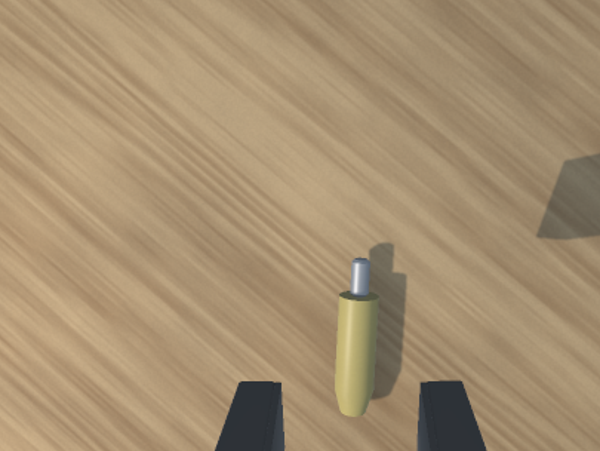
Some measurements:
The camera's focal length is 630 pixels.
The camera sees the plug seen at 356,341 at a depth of 182 millimeters.
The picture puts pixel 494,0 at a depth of 172 millimeters.
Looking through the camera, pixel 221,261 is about 200 millimeters away.
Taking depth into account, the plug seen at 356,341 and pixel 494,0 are 106 millimeters apart.
